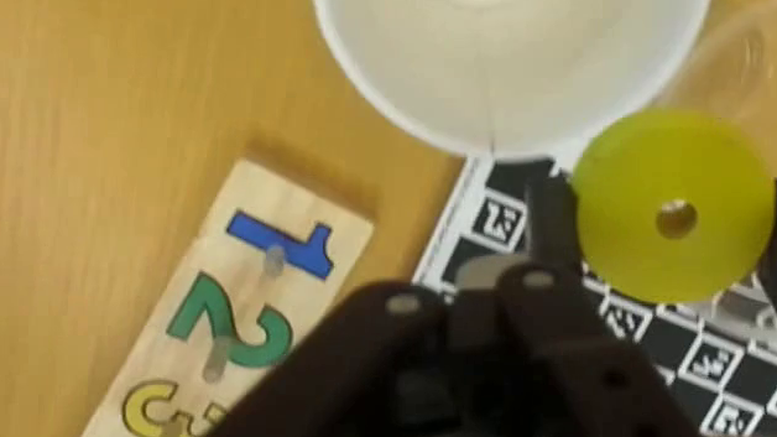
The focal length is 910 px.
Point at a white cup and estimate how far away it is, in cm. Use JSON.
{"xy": [506, 47], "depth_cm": 27.1}
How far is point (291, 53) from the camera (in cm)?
31.1
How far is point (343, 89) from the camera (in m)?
0.317
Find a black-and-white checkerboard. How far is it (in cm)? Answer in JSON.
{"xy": [742, 390], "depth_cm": 35.4}
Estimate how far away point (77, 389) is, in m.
0.343
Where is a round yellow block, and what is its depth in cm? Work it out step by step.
Position in the image: (671, 180)
Opposite edges: (578, 206), (775, 206)
Size in pixels = 775 - 578 = 197 px
Real size: about 3.5 cm
Distance = focal length * real size / size in pixels = 910 * 3.5 / 197 = 16.2 cm
